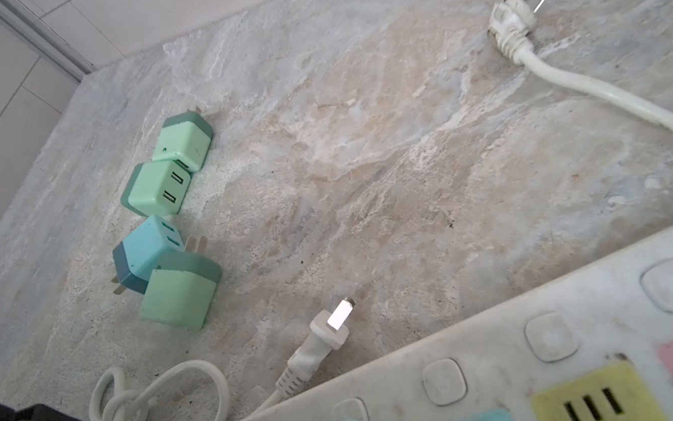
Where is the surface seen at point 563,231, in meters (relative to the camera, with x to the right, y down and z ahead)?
(0.114, 0.010, 0.163)

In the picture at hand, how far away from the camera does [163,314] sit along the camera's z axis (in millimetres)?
229

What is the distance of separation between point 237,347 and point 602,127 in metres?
0.246

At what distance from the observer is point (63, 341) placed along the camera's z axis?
12.14 inches

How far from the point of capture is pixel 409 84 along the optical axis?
26.7cm

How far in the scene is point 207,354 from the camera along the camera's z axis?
22.8 centimetres

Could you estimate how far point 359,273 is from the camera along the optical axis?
0.206 meters

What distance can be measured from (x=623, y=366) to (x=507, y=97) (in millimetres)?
162

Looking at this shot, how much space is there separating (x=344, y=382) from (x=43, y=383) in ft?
0.980

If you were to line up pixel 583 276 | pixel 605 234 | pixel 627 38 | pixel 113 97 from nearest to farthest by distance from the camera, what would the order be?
pixel 583 276 → pixel 605 234 → pixel 627 38 → pixel 113 97

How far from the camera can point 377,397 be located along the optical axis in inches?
5.39

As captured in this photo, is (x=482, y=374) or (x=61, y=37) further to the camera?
(x=61, y=37)

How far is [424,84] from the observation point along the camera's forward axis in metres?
0.258

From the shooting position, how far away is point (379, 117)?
0.263m

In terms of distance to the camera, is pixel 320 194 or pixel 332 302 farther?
pixel 320 194

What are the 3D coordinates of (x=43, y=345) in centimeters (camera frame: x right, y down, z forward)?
(-26.8, 11.7, 31.8)

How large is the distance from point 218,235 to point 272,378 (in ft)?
0.411
